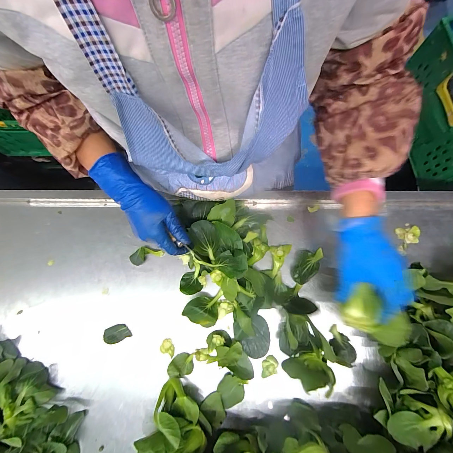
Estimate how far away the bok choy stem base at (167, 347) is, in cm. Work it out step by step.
Endpoints: (170, 338), (170, 358)
Real size ≈ 3.4 cm
Size in the image = 358 − 338 = 20 px
Focal length ≈ 230 px
Distance = focal length × real size ÷ size in the image = 230 × 3.4 ÷ 20 = 39.1 cm
